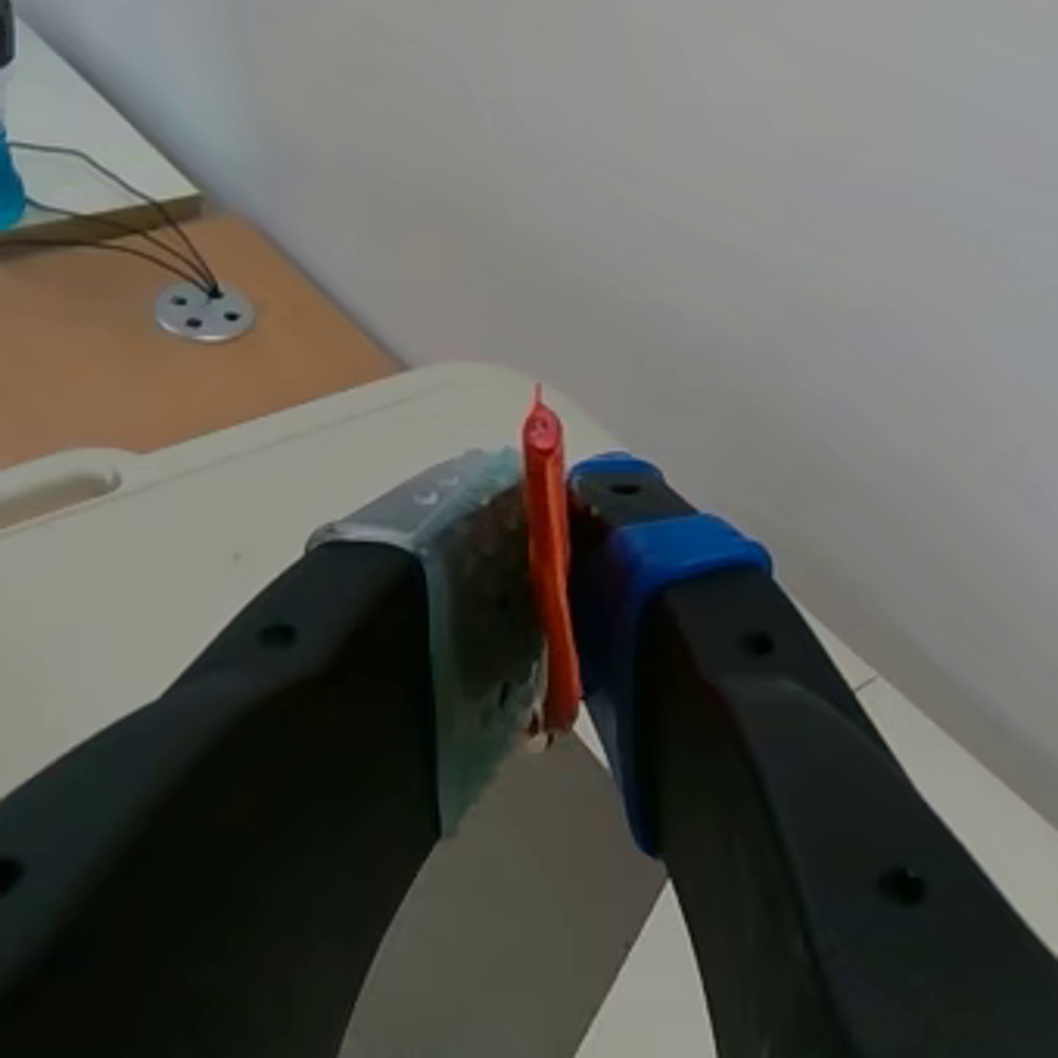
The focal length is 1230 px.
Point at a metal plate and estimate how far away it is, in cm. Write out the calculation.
Position in the image: (200, 315)
Edge pixels: (154, 312), (253, 312)
Span in the image = 253 − 154 = 99 px
Real span ≈ 7.4 cm
Depth = focal length × real span ÷ span in the image = 1230 × 7.4 ÷ 99 = 91.9 cm
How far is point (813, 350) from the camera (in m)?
0.70
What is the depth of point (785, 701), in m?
0.08
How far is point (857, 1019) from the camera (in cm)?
5.7
